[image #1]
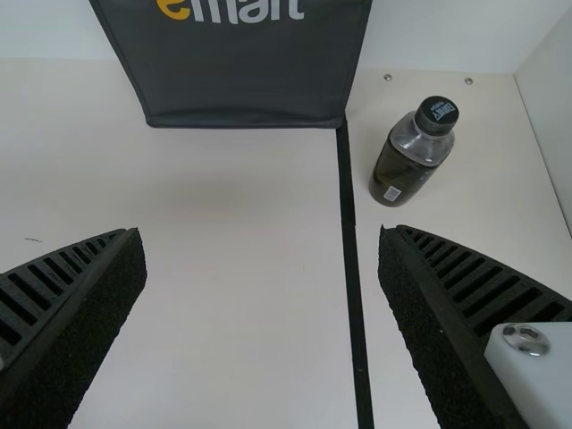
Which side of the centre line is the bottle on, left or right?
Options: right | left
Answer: right
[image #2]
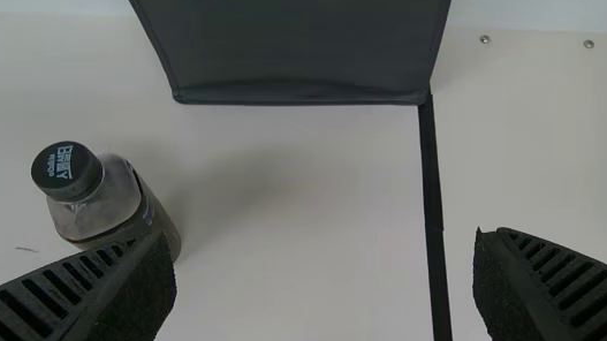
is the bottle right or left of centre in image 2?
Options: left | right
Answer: left
